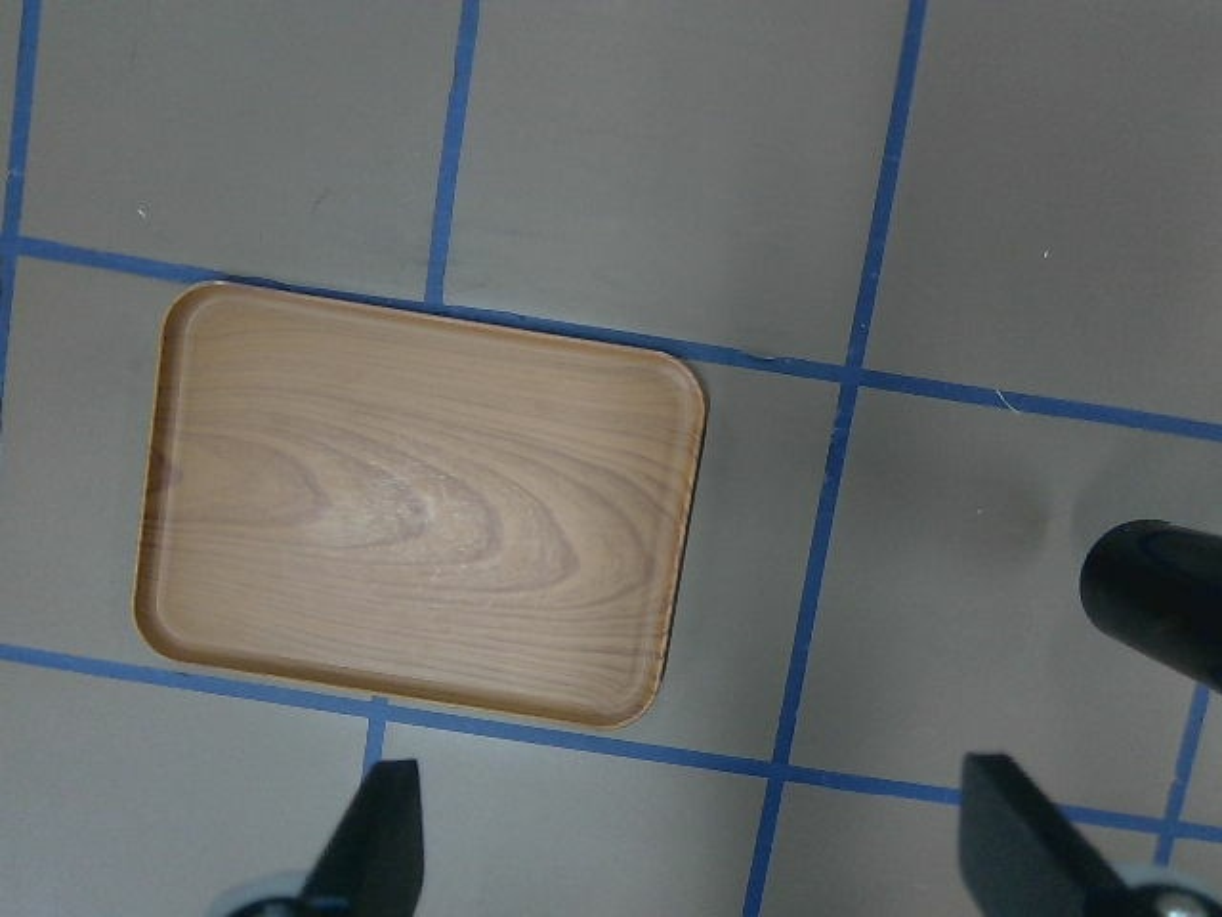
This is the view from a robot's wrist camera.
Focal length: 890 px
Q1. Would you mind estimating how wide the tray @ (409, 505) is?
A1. 0.310 metres

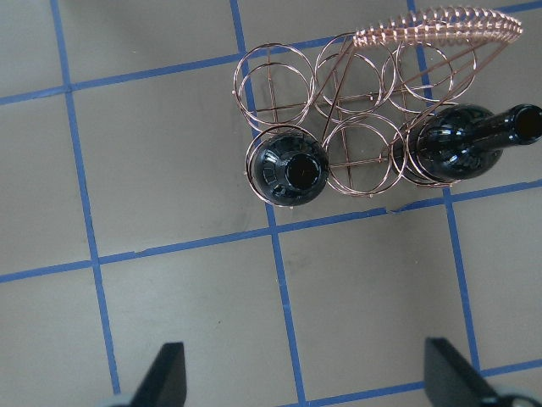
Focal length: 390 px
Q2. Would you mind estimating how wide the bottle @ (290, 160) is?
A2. 0.071 metres

